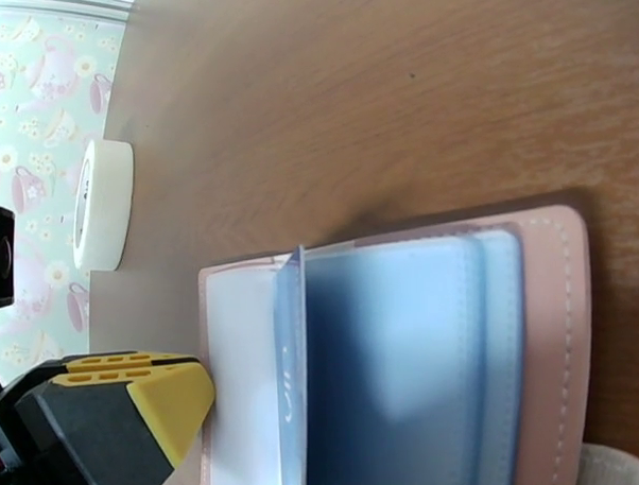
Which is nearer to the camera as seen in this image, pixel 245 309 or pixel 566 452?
pixel 566 452

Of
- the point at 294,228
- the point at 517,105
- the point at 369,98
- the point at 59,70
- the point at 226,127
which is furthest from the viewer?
the point at 59,70

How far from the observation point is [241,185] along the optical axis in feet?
0.575

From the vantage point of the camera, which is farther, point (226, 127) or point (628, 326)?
point (226, 127)

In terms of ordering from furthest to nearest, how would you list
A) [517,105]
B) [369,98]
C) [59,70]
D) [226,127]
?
1. [59,70]
2. [226,127]
3. [369,98]
4. [517,105]

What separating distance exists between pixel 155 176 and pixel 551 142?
0.836 feet

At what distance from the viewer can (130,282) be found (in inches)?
12.33

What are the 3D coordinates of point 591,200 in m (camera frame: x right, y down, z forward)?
(0.048, -0.008, 0.068)

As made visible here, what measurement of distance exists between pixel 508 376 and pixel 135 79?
0.424 m

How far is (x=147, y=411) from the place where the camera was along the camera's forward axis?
0.453 feet

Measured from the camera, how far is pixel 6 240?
0.150m

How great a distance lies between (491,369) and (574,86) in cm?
5.7

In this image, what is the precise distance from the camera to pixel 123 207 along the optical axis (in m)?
0.325

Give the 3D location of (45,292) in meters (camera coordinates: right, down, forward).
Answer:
(-0.369, 0.061, 0.514)

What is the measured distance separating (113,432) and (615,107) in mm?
169

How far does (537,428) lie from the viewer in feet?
0.226

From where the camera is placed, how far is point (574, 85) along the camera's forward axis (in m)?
0.071

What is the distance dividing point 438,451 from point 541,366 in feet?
0.092

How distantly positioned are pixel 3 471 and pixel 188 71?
23.3cm

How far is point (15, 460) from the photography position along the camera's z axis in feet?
0.361

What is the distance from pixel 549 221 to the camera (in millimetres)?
72

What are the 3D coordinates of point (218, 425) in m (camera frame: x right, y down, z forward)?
(-0.040, 0.070, 0.161)

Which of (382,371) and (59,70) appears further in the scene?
(59,70)
